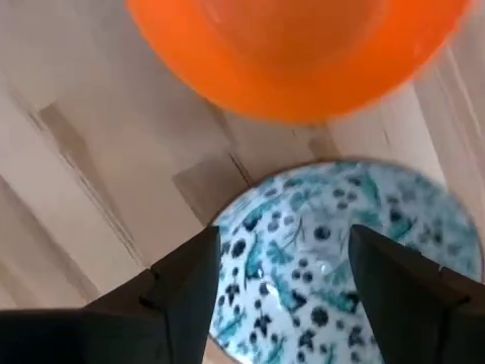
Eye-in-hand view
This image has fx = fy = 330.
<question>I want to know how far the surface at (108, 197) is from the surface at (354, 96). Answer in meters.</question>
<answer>0.148 meters.</answer>
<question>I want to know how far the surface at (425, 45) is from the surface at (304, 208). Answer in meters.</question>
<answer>0.095 meters.</answer>
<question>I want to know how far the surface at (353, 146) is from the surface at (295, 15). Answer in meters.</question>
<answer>0.071 meters.</answer>
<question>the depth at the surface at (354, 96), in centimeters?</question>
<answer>12.8 centimeters.</answer>
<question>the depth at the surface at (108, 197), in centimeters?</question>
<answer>19.7 centimeters.</answer>
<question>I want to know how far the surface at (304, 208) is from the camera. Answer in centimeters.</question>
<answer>17.8 centimeters.</answer>
